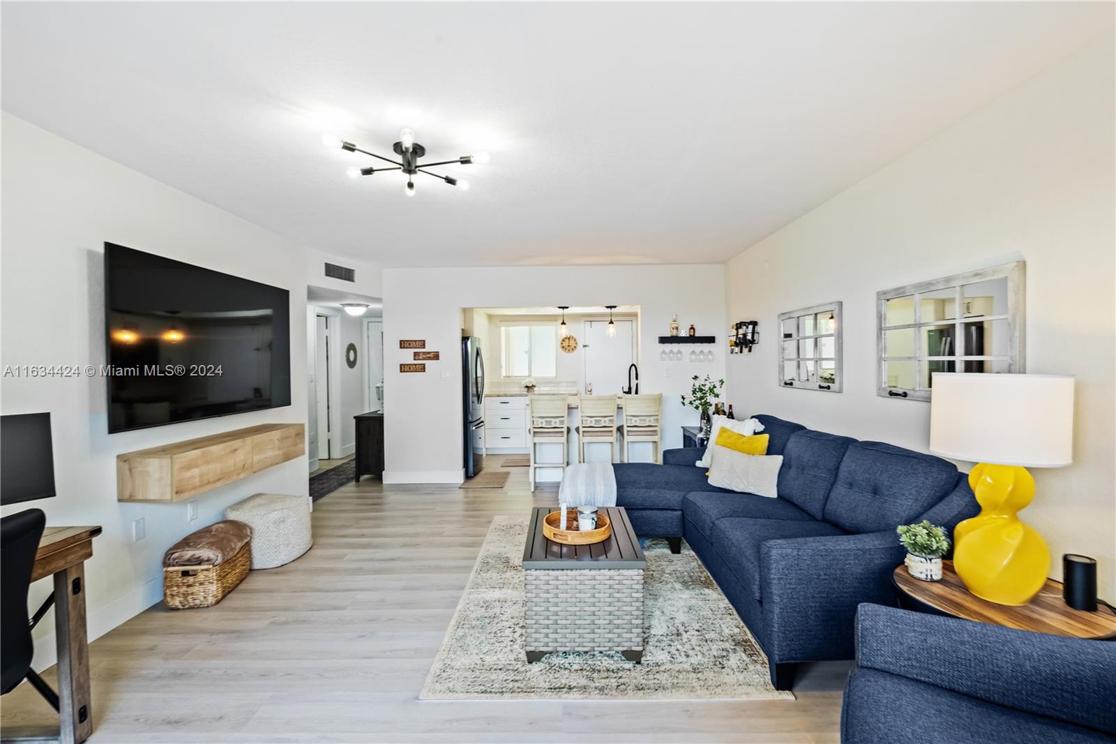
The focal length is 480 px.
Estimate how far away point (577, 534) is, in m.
2.457
